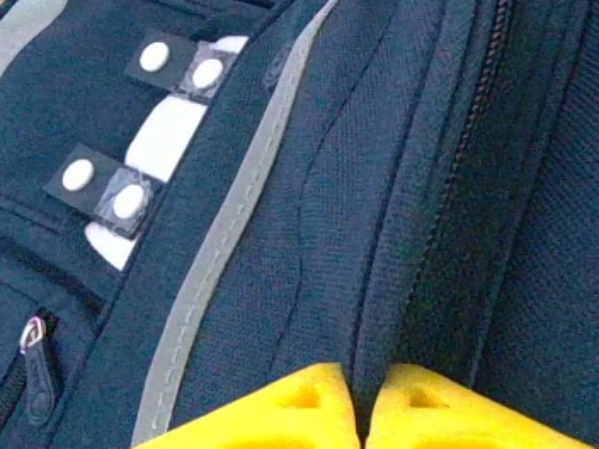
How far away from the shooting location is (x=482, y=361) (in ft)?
0.338

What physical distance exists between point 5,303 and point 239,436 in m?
0.253

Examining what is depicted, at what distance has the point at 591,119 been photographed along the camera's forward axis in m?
0.103

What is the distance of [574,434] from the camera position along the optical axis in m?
0.089

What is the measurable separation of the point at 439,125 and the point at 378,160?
0.012 meters

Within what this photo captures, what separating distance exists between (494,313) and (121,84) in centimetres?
25.5

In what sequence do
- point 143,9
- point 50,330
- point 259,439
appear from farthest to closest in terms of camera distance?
point 143,9, point 50,330, point 259,439

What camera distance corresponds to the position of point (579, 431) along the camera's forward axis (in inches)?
3.50

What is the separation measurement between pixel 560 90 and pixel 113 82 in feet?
0.832

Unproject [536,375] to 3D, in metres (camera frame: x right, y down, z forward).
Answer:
(0.034, 0.022, 0.096)

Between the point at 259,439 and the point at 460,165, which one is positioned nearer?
the point at 259,439

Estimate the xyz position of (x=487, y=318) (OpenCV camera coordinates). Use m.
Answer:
(0.029, 0.015, 0.104)

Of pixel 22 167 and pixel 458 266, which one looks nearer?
pixel 458 266

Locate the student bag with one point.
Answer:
(320,169)

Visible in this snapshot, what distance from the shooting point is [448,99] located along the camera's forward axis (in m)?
0.097

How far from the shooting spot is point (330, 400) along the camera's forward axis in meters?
0.081

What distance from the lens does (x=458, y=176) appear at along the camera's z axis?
0.098 m

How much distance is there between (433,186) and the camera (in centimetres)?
9.4
